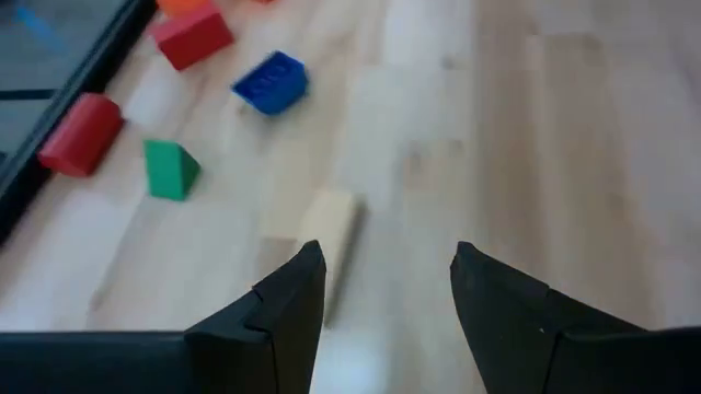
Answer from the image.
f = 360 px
Operator: Can you tell if your hand is to the right of the blue block at pixel 271,87?
1: No
2: Yes
Robot: 2
Operator: if the gripper stays where it is, does the green block at pixel 171,164 have to go left to line up with it?
1: No
2: Yes
Robot: 1
Operator: To get the blue block at pixel 271,87 onto the green block at pixel 171,164, is the required image direction down or up?
1: down
2: up
Robot: 1
